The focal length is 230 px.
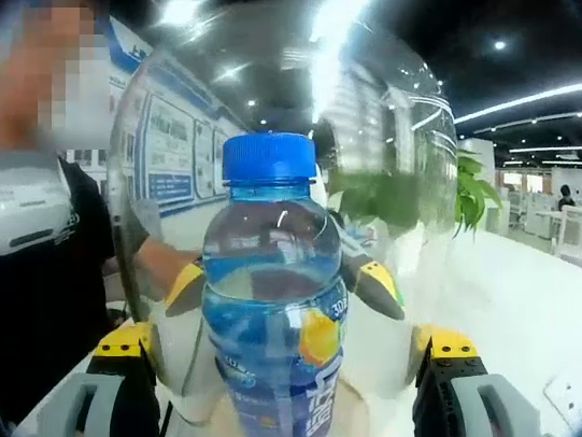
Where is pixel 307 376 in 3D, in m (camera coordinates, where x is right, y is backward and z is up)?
(0.007, -0.078, -0.065)

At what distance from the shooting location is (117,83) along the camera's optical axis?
48.78 inches

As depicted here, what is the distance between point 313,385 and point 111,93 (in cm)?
214.5

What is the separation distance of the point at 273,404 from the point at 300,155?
109 millimetres

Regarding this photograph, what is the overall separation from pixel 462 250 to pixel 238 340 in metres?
0.79

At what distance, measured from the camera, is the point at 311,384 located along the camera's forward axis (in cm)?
7.9

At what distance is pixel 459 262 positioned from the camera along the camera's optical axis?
504mm

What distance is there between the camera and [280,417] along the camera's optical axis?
0.08 meters

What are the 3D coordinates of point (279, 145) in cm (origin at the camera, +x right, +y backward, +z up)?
(-0.4, -7.9, 2.6)

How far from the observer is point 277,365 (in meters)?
0.07

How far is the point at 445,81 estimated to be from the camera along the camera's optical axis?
93.77 inches

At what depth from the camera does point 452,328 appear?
24.9cm

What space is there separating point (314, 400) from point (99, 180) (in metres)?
1.87

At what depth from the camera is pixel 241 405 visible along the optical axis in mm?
81

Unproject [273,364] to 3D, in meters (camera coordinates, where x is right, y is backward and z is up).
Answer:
(-0.006, -0.075, -0.056)

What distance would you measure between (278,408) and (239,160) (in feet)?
0.37

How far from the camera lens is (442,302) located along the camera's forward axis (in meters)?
0.33

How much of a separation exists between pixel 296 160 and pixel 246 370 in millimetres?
85
